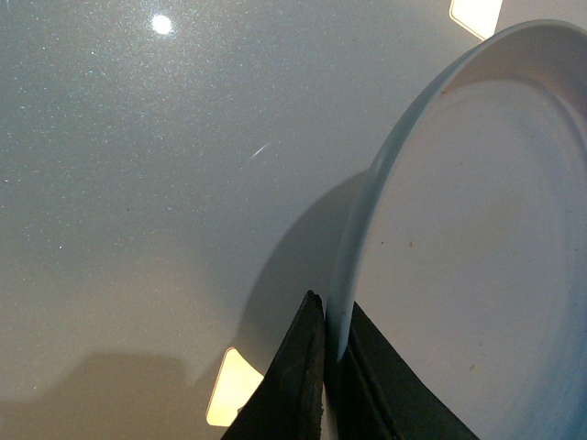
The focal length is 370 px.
Query: I want to know how far the spot at pixel column 71, row 27 is from the camera. Report lengths in cm.
Result: 13.4 centimetres
Query: The spot at pixel column 84, row 423: more than 30 centimetres from the lens or not?
Result: no
Query: At what distance from the camera does the spot at pixel column 402, row 294 appear, in cm?
Result: 12.3 centimetres
Query: In three-dimensional space, how far apart are the spot at pixel column 84, row 423 and the spot at pixel column 320, row 319, in cm?
Result: 11.1 centimetres
Query: How far away does the spot at pixel column 563, row 81 sit from the point where this was shot, in cm?
Result: 14.5 centimetres
Query: How far back from the lens is the spot at pixel column 320, row 319, in cm?
Result: 8.4 centimetres
